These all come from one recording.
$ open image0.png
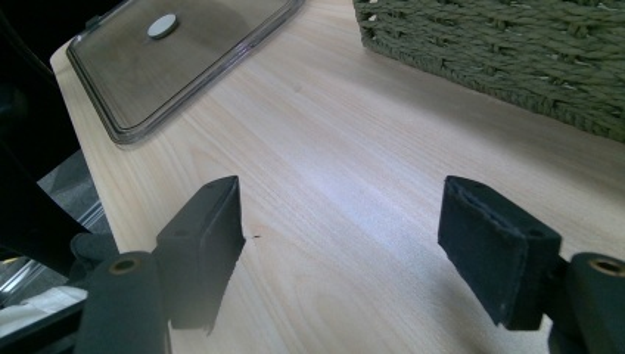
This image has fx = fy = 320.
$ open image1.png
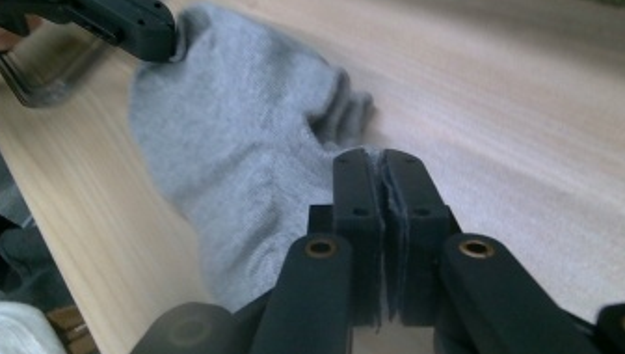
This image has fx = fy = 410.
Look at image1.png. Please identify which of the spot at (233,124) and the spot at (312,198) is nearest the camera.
the spot at (312,198)
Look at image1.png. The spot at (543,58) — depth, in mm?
126 millimeters
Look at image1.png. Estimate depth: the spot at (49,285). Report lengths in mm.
295 millimeters
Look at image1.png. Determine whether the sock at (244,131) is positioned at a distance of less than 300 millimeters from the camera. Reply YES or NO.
YES
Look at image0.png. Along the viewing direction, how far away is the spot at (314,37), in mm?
241 millimeters
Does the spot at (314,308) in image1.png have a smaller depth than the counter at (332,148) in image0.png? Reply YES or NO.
YES
